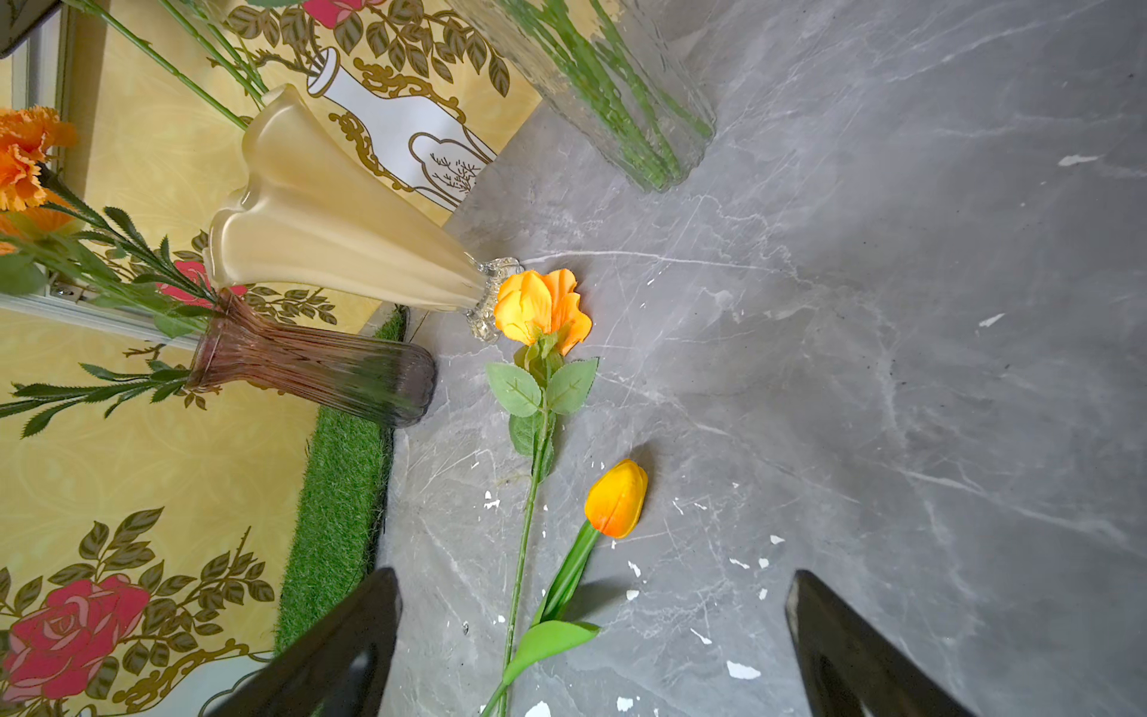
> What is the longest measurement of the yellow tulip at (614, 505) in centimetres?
4.3 centimetres, roughly.
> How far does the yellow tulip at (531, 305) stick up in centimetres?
I'd say 5.0 centimetres.
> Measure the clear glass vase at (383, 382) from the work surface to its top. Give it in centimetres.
It stands 19.9 centimetres high.
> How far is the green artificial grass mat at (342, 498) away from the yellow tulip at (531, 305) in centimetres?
It comes to 43.5 centimetres.
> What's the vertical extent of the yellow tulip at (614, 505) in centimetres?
Its top is 2.9 centimetres up.
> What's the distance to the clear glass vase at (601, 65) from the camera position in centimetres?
Close to 23.8 centimetres.
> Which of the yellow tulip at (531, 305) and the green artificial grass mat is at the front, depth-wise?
That's the yellow tulip.
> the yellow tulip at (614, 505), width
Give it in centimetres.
3.1 centimetres
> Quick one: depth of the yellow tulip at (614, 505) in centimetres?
The yellow tulip at (614, 505) sits about 23.9 centimetres away.
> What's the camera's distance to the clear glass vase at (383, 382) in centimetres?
It's about 46.6 centimetres away.
